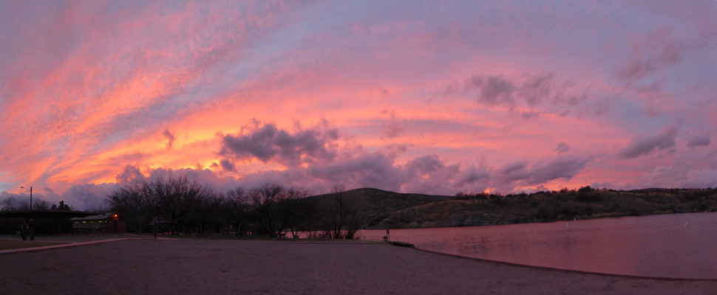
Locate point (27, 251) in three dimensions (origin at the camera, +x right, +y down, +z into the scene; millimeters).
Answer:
(-14978, 4702, 20234)

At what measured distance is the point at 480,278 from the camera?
2105cm

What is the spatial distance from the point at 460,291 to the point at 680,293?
7964mm

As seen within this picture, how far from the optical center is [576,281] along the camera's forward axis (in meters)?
19.6

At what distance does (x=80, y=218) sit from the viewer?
54344 mm

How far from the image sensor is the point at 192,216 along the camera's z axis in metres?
61.4

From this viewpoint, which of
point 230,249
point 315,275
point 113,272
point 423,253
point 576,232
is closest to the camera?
point 113,272

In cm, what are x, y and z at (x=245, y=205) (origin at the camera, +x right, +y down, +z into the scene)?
(-1625, 831, 6400)

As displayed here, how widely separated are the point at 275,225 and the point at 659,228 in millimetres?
53645

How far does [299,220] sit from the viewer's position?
203 ft

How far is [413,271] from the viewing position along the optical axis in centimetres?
2398

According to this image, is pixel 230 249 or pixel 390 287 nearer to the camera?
pixel 390 287

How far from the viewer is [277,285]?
1739cm

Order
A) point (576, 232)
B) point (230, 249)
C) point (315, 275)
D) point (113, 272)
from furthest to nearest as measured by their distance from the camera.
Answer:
point (576, 232), point (230, 249), point (315, 275), point (113, 272)

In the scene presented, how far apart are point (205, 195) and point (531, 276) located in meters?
61.9

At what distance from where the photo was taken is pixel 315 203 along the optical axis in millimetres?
65562

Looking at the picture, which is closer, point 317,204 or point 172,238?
point 172,238

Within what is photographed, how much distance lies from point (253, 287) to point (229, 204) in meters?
50.2

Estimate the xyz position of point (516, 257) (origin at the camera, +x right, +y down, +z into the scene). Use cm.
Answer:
(1215, 845, 3441)

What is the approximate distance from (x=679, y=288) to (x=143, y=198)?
69.7 m

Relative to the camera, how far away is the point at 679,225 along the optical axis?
67.0m

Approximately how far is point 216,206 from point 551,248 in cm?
4250

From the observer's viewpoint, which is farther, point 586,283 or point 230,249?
point 230,249
